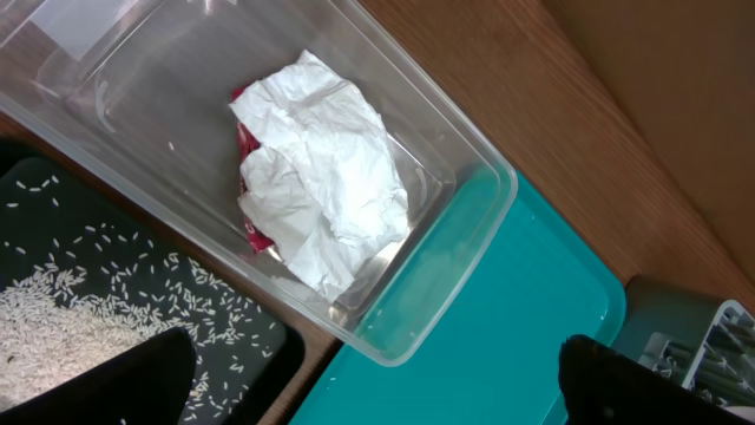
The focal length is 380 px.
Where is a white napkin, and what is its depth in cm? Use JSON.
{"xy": [323, 201], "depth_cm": 30.5}
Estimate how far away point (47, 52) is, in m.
0.276
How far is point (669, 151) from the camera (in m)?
0.506
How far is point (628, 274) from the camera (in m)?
0.516
